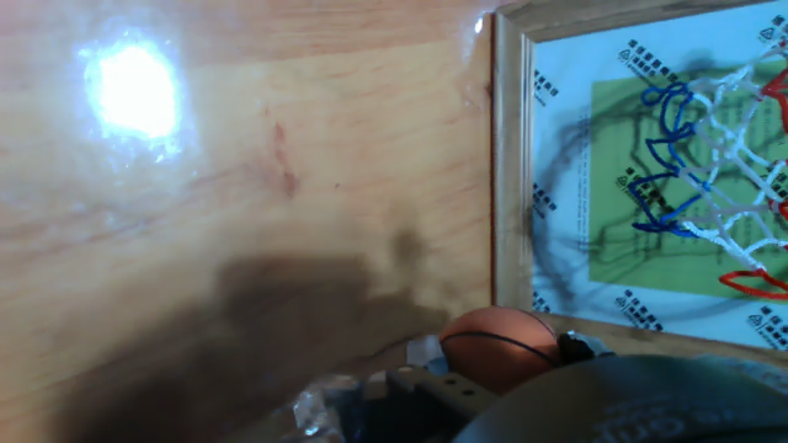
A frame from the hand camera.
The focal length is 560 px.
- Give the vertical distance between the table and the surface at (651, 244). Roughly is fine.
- Around 106 mm
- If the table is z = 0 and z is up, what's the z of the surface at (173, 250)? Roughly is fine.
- Around 0 mm
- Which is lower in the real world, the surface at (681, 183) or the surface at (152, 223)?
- The surface at (152, 223)
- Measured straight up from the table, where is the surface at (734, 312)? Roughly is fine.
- Around 148 mm
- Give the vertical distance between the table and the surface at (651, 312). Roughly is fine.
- Around 105 mm
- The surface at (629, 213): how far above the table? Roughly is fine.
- Around 94 mm
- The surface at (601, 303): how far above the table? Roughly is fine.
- Around 75 mm
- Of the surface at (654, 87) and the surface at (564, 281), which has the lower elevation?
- The surface at (564, 281)
